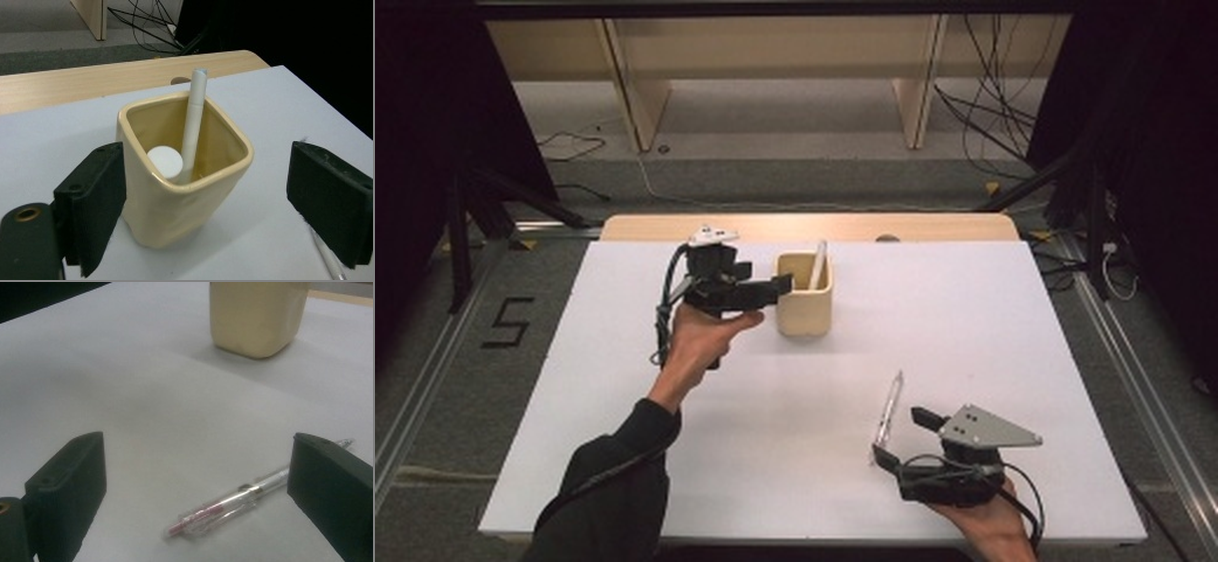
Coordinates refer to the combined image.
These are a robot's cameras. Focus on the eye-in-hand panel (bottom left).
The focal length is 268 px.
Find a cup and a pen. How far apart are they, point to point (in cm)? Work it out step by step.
Cup: pixel (257, 319), depth ~ 25.9 cm
Pen: pixel (232, 506), depth ~ 16.5 cm
Gap across the image ~ 16.1 cm
Depth gap = 25.9 - 16.5 = 9.4 cm
Straight-line distance = sqrt(gap across the image**2 + depth gap**2) = sqrt(16.1**2 + 9.4**2) = 18.6 cm
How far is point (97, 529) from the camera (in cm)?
16.9
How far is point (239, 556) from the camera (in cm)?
14.9
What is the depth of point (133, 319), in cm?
41.0
